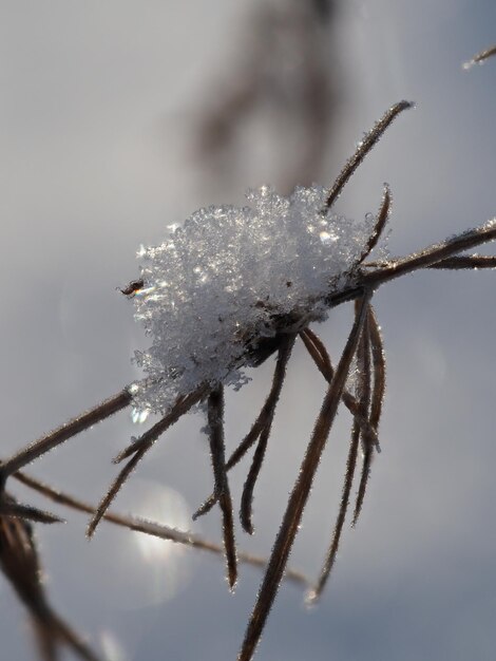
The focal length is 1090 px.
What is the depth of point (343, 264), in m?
0.06
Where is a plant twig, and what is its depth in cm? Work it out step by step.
Position in the image: (150, 526)
Opposite edges: (13, 475), (308, 581)
Size in pixels = sqrt((308 - 13)^2 + (581 - 475)^2) = 313 px
Actual size ≈ 2.0 cm
Depth = focal length * actual size / size in pixels = 1090 * 2.0 / 313 = 7.0 cm
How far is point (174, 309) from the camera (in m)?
0.07
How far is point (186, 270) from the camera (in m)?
0.07
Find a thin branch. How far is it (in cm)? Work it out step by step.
Position in the image: (349, 461)
Opposite edges: (316, 601), (366, 320)
Size in pixels = sqrt((366 - 316)^2 + (601 - 320)^2) = 285 px
Actual size ≈ 1.8 cm
Depth = focal length * actual size / size in pixels = 1090 * 1.8 / 285 = 6.9 cm
